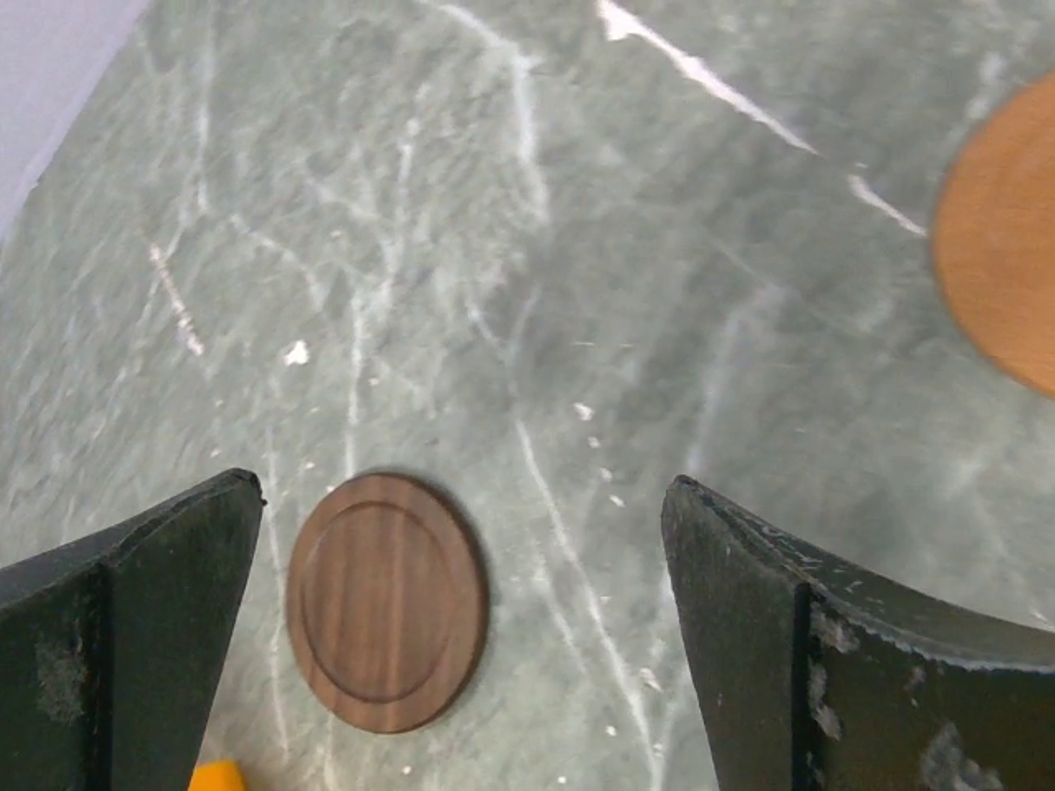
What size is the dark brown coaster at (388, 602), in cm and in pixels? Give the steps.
Real span ≈ 8.9 cm
Edge pixels: (369, 730), (405, 475)
Span in the image = √((405 − 369)² + (730 − 475)²) = 258 px
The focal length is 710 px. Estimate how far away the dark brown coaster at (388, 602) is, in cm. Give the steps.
Distance from the camera = focal length × real span / span in the image = 710 × 8.9 / 258 = 24.5 cm
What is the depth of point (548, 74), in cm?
25.7
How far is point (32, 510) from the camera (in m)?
0.398
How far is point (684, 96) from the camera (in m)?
0.227
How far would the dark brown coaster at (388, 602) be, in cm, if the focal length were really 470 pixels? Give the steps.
Distance from the camera = focal length × real span / span in the image = 470 × 8.9 / 258 = 16.2 cm
